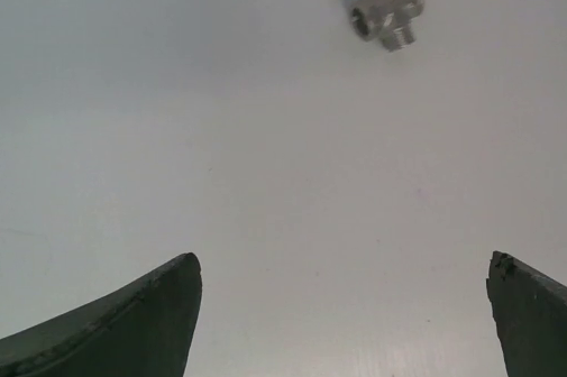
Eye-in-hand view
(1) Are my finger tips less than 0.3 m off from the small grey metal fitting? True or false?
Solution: True.
